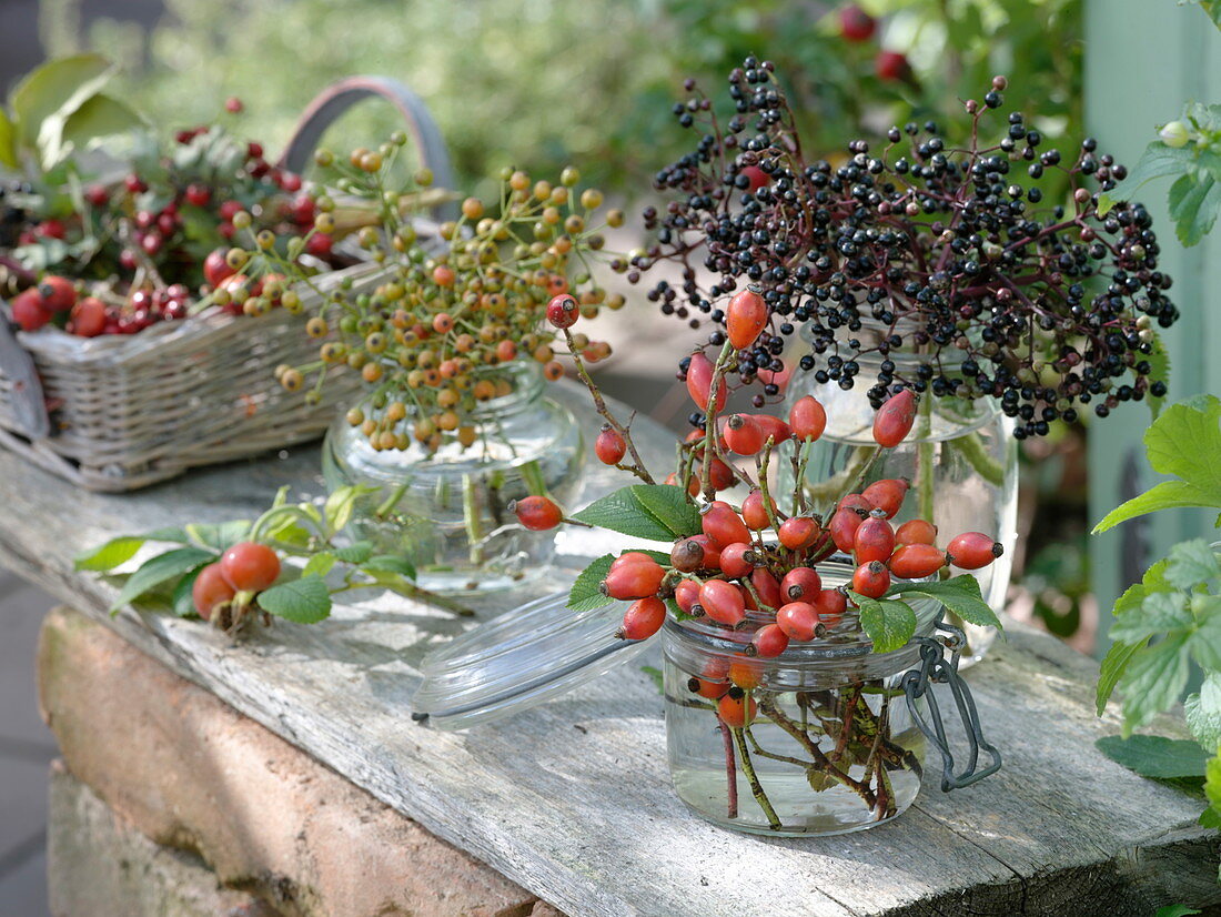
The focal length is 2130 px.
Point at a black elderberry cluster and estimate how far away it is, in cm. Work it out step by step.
Location: (914, 258)
Edge pixels: (655, 184), (1172, 321)
Size in the image = √((1172 - 655)² + (321 - 184)²) = 535 px
Actual size ≈ 20.7 cm
Depth = focal length × actual size / size in the image = 2130 × 20.7 / 535 = 82.4 cm
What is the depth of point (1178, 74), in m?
1.045
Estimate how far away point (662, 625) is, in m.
0.791
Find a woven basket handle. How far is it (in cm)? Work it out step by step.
Location: (400, 101)
Edge pixels: (305, 109), (448, 151)
Size in the image = √((448 - 305)² + (151 - 109)²) = 149 px
Actual size ≈ 8.5 cm
Depth = focal length × actual size / size in the image = 2130 × 8.5 / 149 = 121.5 cm
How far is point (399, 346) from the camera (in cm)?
95.0
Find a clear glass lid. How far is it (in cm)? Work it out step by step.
Location: (520, 661)
Edge pixels: (412, 702), (654, 636)
Size in the image = √((654 - 412)² + (702 - 636)²) = 251 px
Actual size ≈ 10.0 cm
Depth = focal length × actual size / size in the image = 2130 × 10.0 / 251 = 84.9 cm
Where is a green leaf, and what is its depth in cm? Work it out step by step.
Location: (954, 597)
Edge pixels: (891, 586), (999, 620)
Size in the image = √((999 - 891)² + (620 - 586)²) = 113 px
Actual size ≈ 4.0 cm
Depth = focal length × actual size / size in the image = 2130 × 4.0 / 113 = 75.4 cm
